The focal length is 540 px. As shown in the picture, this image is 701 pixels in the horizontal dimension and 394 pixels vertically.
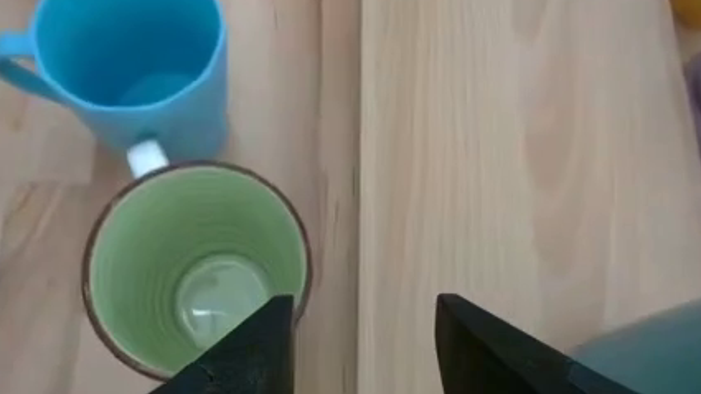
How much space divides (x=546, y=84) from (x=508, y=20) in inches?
1.87

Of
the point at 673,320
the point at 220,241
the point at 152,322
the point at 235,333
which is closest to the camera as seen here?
the point at 235,333

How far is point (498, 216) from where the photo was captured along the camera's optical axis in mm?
291

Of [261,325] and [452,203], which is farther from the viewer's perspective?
[452,203]

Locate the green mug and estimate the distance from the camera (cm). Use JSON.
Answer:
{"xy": [197, 267], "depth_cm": 28.5}

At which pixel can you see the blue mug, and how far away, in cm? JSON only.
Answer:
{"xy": [132, 50], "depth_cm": 30.5}

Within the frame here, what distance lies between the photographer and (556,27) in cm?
33.8

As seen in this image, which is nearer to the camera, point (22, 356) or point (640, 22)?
point (22, 356)

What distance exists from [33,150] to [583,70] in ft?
1.10

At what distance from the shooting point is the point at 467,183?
0.29 meters

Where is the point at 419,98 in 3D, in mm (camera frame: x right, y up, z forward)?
(39, 56, 309)

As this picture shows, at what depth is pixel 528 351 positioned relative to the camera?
0.259ft

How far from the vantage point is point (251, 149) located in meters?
0.34

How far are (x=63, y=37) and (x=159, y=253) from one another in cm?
11.7

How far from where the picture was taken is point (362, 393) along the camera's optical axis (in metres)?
0.25

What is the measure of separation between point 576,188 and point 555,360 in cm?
24.7

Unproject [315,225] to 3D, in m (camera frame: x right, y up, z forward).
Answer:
(-0.021, -0.017, 0.324)

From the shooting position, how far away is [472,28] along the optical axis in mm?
330

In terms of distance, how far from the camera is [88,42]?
0.27 metres
